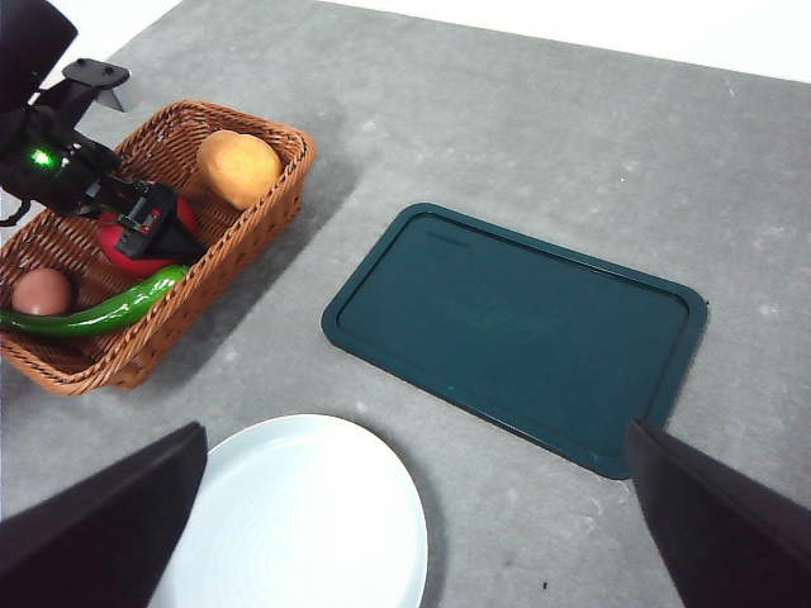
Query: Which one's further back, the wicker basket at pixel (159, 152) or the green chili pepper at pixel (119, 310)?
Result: the wicker basket
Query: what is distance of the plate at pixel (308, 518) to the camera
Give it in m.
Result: Estimated at 0.381 m.
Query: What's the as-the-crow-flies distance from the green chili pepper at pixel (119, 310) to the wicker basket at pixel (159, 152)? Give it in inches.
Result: Roughly 7.5 in.
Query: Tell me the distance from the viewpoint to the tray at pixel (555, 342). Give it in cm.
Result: Maybe 43.1 cm.
